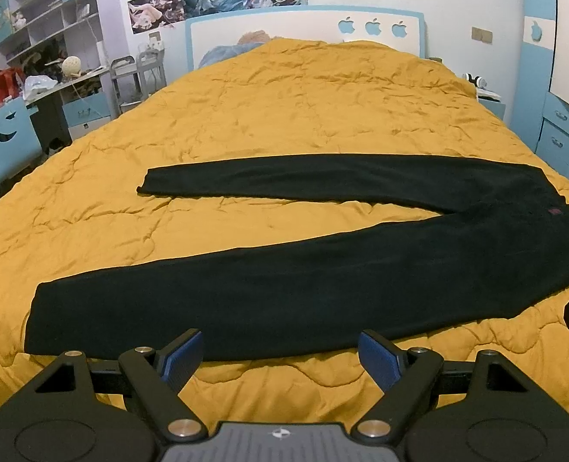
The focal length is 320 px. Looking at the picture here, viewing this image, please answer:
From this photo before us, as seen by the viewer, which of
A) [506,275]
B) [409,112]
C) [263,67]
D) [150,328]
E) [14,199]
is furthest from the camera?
[263,67]

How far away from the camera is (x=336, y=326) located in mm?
282

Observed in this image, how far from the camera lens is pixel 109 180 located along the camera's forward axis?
2.058ft

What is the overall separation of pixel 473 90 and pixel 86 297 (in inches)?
66.33

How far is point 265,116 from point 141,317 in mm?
838

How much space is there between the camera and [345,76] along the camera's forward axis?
1.39m

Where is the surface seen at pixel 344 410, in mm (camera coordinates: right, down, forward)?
(46, 136, 221)

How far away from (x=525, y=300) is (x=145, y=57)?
7.576 ft

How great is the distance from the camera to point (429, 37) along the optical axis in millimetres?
1772

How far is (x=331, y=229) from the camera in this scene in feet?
1.47

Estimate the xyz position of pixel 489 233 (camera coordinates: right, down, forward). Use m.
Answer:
(0.296, -0.003, 0.410)

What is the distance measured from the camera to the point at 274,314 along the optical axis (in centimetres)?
29.7

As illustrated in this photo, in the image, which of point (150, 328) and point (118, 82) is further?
point (118, 82)

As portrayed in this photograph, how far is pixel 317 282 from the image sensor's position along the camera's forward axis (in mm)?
332

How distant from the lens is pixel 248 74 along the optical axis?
141.5cm

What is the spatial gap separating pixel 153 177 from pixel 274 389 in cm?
51.8

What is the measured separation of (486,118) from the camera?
39.87 inches

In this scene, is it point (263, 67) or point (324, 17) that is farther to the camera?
point (324, 17)

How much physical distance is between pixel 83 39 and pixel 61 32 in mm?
247

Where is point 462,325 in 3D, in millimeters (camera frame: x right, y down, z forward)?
(170, 86, 271)

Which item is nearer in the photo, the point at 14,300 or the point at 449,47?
the point at 14,300

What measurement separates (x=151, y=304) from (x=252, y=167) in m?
0.39

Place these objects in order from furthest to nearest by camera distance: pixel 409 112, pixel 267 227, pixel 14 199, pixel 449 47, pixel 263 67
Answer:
pixel 449 47
pixel 263 67
pixel 409 112
pixel 14 199
pixel 267 227
